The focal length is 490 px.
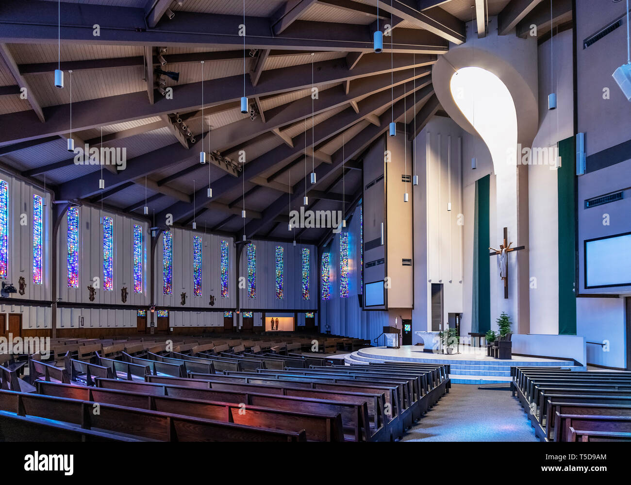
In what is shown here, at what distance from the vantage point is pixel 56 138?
13344 mm

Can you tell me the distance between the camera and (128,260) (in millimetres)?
20391

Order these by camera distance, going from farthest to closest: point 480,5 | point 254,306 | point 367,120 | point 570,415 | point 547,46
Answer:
point 254,306
point 367,120
point 547,46
point 480,5
point 570,415

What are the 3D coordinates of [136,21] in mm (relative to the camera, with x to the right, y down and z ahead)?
(-2908, -3598, 8008)

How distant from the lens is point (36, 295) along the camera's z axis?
1573 centimetres

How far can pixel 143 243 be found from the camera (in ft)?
70.3

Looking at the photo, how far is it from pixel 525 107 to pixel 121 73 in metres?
9.84

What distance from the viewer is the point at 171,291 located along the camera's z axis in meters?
22.5

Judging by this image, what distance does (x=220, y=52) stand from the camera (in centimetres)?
1010

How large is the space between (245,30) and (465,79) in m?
7.96

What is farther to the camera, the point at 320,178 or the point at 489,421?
the point at 320,178

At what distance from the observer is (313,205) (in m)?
24.2

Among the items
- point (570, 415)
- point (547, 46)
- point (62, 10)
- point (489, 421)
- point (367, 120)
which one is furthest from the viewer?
point (367, 120)

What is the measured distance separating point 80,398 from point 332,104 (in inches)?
387

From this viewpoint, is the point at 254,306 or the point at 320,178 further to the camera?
the point at 254,306

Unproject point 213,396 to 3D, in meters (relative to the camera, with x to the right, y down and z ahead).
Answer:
(-0.93, 1.41, 4.51)

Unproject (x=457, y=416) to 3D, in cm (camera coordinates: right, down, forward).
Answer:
(177, 217, 614)

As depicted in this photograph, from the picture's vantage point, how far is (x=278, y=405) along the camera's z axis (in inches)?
162

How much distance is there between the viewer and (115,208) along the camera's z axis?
19.7m

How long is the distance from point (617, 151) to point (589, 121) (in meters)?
1.02

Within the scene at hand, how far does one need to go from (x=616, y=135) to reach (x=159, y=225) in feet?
56.6

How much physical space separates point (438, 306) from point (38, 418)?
49.4ft

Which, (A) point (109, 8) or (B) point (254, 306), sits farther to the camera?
(B) point (254, 306)
